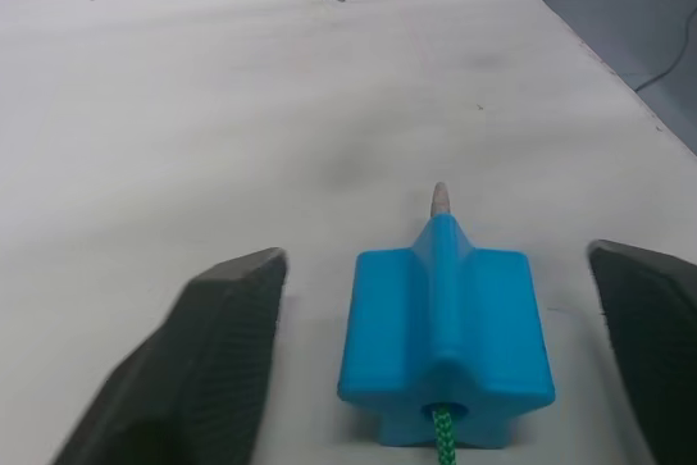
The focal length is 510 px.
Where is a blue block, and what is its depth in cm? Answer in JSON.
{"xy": [445, 337], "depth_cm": 7.2}
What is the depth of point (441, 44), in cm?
19.3
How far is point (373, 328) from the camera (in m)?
0.083
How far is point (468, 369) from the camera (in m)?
0.071
